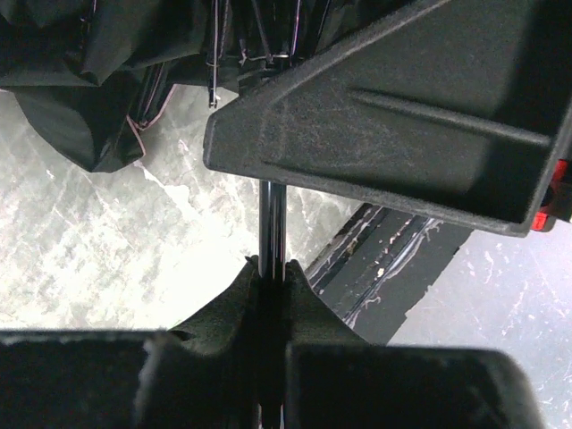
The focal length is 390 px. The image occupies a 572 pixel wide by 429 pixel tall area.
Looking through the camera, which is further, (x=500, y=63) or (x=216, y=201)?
(x=216, y=201)

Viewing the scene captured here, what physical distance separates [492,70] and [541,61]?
0.037 ft

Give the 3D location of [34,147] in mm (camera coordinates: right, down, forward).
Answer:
(-182, -49, 281)

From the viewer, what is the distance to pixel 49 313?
0.295m

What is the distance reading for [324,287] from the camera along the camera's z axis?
37.0 centimetres

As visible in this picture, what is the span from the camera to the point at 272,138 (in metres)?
0.084

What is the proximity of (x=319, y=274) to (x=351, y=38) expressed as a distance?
0.989 ft

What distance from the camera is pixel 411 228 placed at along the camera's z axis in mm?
395

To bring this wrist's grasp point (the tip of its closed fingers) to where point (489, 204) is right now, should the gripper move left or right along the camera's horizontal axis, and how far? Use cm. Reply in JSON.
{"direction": "right", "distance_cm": 5.3}

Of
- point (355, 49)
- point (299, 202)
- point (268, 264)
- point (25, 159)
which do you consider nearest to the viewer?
point (355, 49)

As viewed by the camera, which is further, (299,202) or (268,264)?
(299,202)

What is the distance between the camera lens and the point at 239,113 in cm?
8.2

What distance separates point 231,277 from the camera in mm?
339

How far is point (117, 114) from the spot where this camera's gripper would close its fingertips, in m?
0.190

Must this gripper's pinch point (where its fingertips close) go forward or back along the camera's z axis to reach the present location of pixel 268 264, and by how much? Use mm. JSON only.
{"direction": "back", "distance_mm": 42}

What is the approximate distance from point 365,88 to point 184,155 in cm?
25.3

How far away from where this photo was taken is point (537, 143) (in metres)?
0.086

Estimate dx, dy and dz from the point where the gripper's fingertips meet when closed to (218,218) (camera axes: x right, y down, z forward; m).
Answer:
(-0.054, -0.015, 0.181)

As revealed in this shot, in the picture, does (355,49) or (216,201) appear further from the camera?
(216,201)

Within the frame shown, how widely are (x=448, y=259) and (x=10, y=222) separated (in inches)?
15.70

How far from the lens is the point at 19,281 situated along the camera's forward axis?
0.286 meters

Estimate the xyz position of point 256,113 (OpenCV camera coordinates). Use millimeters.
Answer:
(-6, -21, 82)

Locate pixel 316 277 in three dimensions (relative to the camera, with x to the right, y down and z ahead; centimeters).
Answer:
(3.0, 6.0, 36.6)

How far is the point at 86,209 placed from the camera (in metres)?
0.297

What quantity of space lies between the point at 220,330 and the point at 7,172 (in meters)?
0.278

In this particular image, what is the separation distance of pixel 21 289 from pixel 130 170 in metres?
0.118

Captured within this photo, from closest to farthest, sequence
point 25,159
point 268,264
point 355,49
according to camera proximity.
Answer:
point 355,49, point 268,264, point 25,159
